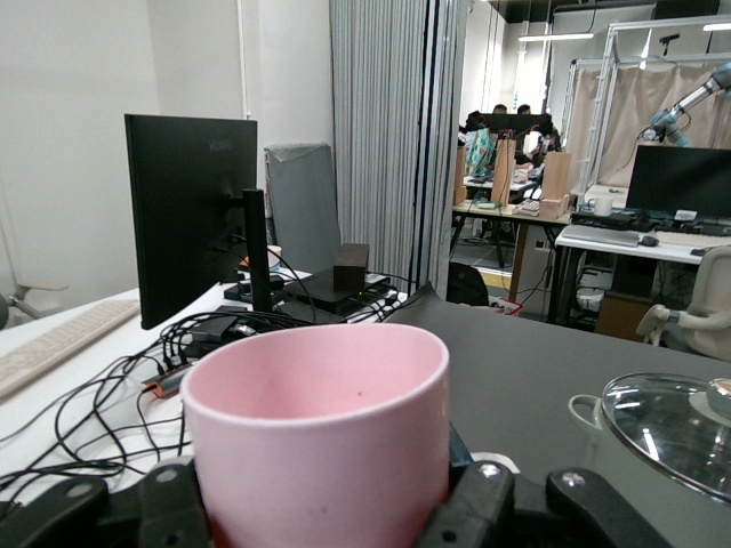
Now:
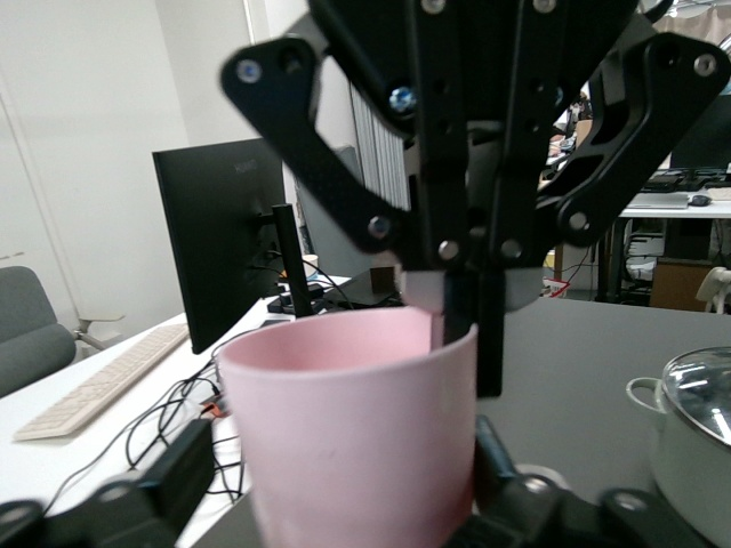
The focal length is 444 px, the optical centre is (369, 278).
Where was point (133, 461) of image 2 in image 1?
[61, 436]
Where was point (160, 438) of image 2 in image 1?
[94, 414]
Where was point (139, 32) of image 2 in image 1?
out of view
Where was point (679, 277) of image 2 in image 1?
[622, 311]
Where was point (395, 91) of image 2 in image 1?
moved
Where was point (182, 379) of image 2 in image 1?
[126, 355]
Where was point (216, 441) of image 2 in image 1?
[153, 422]
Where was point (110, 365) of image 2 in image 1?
[46, 335]
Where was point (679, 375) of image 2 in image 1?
[617, 394]
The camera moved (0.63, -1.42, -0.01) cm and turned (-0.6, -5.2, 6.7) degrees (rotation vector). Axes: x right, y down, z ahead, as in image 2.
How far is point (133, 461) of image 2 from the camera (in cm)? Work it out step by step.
Match in image 1: (61, 436)
Lens distortion: small
With the camera's turn undone = (61, 436) rotated by (0.6, 5.2, -6.7) degrees = (137, 453)
Parallax in y = 453 - 461 = -8 px, too small to triangulate
Depth by eye ≈ 70.3 cm
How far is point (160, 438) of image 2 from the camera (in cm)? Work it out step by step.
Match in image 1: (94, 414)
Lens distortion: small
With the camera's turn undone = (94, 414) rotated by (0.6, 5.2, -6.7) degrees = (164, 430)
Parallax in y = 430 - 438 = -8 px, too small to triangulate
Depth by eye ≈ 75.4 cm
